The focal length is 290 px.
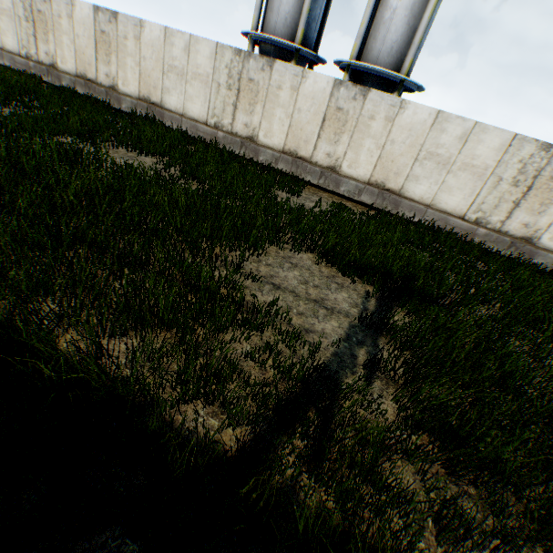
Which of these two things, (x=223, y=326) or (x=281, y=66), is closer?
(x=223, y=326)

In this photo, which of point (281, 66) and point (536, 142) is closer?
point (536, 142)

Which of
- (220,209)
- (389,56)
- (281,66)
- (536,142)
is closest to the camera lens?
(220,209)

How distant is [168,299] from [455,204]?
35.4ft

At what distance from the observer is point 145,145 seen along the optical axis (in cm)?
956

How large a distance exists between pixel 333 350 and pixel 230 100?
1164 cm

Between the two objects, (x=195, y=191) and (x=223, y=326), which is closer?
(x=223, y=326)

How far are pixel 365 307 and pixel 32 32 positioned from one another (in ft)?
65.7

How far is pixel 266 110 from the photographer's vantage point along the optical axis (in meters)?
11.5

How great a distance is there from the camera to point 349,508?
226 centimetres

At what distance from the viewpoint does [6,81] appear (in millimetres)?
11183

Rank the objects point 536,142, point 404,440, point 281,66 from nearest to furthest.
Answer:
point 404,440 < point 536,142 < point 281,66

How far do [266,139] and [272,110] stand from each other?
3.56 ft

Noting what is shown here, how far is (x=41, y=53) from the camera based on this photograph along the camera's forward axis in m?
14.2

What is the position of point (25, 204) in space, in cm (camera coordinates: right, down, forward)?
(-348, -100, 405)

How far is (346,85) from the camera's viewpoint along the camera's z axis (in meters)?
10.2

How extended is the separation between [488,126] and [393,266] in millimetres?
6765

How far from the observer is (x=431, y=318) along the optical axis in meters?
4.75

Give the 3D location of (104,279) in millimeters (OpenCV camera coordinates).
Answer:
(-2221, 37, 3765)

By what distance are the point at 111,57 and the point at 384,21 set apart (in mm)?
12823

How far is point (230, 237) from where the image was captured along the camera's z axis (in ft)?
18.4

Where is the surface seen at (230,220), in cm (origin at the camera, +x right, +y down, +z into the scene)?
(-105, -126, 653)

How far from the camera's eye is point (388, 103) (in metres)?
10.0
